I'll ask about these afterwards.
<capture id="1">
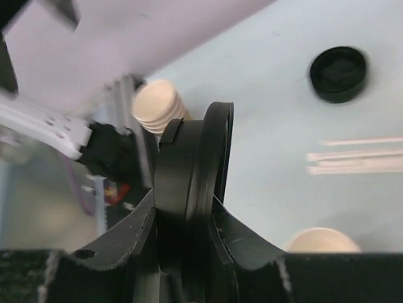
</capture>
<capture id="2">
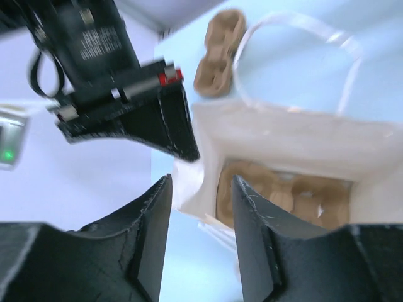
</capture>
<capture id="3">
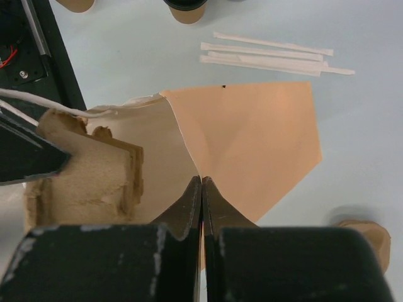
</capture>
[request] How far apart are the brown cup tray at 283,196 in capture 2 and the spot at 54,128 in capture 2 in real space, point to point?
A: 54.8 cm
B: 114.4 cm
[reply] A
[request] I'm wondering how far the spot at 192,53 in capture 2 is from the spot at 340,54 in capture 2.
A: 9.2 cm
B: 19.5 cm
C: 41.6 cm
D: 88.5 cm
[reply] C
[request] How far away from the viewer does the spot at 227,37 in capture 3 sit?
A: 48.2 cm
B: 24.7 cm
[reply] A
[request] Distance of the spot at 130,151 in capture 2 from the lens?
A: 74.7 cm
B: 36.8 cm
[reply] A
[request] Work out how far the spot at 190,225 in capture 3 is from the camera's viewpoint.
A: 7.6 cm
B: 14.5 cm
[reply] A
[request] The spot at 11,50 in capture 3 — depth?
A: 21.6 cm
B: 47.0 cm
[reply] B
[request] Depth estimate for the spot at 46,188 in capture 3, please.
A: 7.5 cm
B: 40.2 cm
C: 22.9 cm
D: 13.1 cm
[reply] D
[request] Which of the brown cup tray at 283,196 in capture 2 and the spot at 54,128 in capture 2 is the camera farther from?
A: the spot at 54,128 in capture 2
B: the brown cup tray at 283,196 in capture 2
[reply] A
